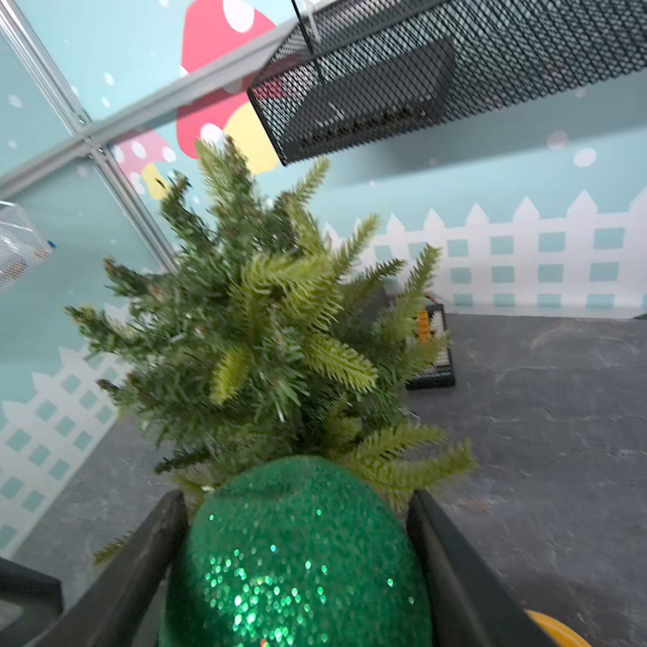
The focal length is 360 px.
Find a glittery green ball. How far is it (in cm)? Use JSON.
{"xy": [294, 571], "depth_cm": 6.5}
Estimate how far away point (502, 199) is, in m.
0.500
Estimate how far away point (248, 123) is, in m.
0.589
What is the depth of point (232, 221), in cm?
21.4
